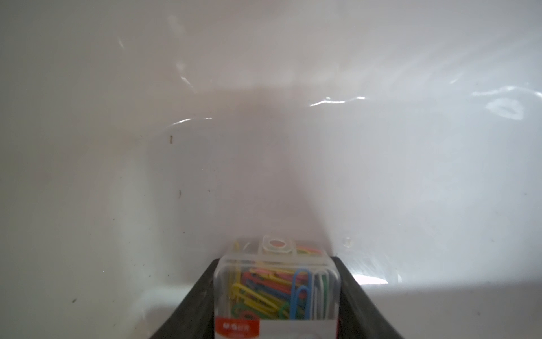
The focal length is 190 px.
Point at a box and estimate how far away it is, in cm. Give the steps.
Location: (260, 266)
Edge pixels: (214, 287), (340, 287)
Size in the image = 340 - 214 = 126 px
Physical size: about 4.7 cm
Distance = focal length * physical size / size in the image = 190 * 4.7 / 126 = 7.1 cm
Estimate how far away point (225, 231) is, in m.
0.10
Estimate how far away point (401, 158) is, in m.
0.09
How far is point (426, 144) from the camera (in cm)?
8.5
